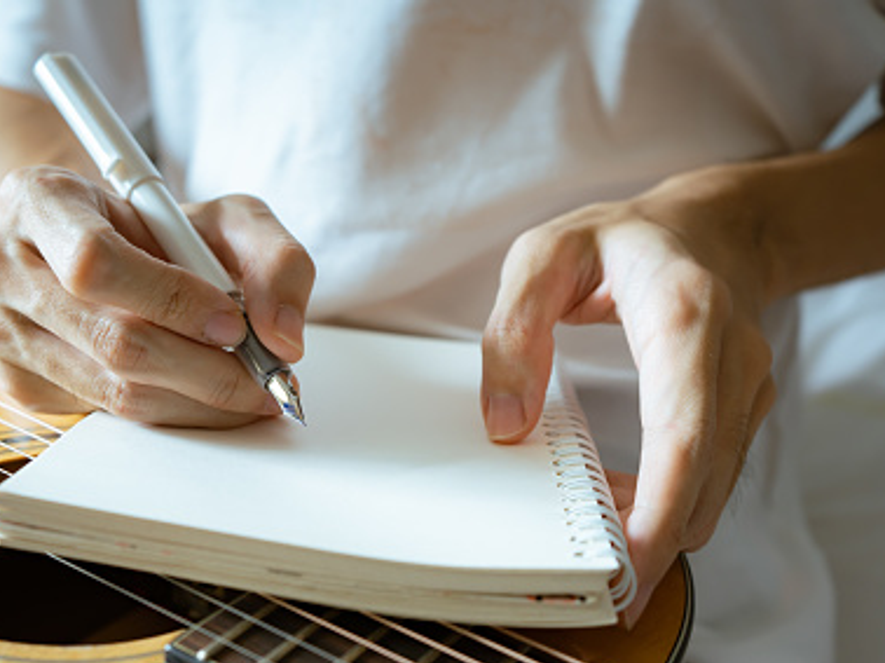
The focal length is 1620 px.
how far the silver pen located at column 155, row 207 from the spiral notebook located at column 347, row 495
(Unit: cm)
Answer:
12.6 cm
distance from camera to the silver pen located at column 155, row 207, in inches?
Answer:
21.0 in
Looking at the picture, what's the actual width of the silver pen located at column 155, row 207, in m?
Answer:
0.012 m
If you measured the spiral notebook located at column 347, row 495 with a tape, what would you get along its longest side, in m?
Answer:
0.177 m
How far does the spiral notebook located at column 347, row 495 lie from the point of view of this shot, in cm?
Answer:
47.3 cm
